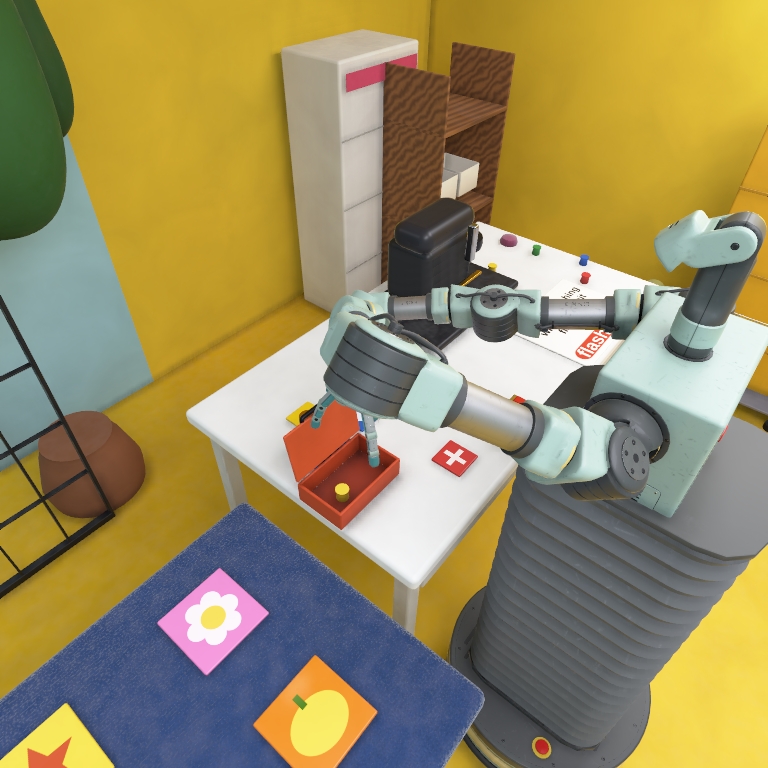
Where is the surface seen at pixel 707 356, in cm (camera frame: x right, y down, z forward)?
(47.2, -4.0, 82.6)

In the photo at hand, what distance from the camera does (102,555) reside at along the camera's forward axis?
2080 mm

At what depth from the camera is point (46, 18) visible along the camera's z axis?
5.910 ft

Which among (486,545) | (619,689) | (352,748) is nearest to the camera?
(352,748)

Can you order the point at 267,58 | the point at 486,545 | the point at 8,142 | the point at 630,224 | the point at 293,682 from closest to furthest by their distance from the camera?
the point at 293,682 < the point at 8,142 < the point at 486,545 < the point at 267,58 < the point at 630,224

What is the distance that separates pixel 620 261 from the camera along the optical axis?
3.22 metres

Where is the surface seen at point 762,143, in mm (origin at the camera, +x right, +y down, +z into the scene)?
(1431, -909, 2143)

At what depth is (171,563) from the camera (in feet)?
4.10

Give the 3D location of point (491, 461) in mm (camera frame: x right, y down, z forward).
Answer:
(280, 202, 1477)

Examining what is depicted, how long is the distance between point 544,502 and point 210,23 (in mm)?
2249

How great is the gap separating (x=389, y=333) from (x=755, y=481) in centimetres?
70.5

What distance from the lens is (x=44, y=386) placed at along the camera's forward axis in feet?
5.69

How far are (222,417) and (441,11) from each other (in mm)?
2761

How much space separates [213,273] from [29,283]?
2.757 ft

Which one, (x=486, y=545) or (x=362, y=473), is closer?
(x=362, y=473)

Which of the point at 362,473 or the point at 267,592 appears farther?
the point at 362,473

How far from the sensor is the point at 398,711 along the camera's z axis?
103.6 centimetres

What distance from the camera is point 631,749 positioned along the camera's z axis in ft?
4.67

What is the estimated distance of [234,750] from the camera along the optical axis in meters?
0.99

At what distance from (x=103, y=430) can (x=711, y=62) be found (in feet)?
9.79

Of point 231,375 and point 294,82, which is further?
point 231,375

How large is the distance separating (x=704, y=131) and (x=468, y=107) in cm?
110.0

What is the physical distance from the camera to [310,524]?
2190mm
